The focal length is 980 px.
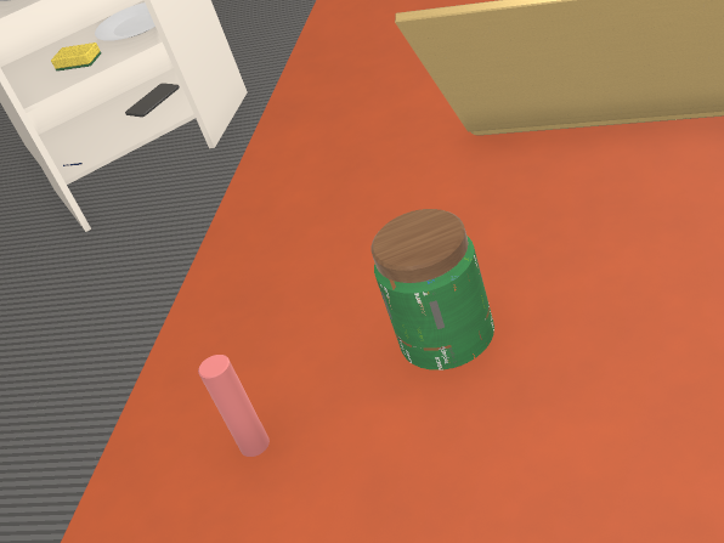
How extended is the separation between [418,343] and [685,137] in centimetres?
33.6

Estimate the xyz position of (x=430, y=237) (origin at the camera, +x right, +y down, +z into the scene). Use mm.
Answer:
(47, -23, 672)

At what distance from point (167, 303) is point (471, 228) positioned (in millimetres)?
1199

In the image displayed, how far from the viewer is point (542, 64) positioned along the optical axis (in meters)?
0.804

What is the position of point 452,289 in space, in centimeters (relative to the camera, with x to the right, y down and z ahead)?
(6.2, 1.2, 66.6)

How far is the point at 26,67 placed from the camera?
98.07 inches

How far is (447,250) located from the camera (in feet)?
2.152

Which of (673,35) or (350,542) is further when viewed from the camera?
(673,35)

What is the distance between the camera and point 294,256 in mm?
876

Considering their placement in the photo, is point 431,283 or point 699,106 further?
point 699,106

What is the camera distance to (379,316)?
0.782 m

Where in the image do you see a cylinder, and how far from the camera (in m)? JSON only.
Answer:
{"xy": [233, 405], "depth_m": 0.670}

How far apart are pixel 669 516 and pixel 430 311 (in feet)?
0.675

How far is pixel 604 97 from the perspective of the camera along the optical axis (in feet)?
2.792

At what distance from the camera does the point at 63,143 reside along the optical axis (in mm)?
2577

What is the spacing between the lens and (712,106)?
848 millimetres

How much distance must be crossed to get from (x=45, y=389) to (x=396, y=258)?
1330 mm

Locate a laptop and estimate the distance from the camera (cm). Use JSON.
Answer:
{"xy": [644, 51], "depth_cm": 76.8}

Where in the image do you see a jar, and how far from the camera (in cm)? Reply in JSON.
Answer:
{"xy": [433, 289], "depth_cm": 66.1}

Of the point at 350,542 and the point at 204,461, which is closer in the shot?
the point at 350,542
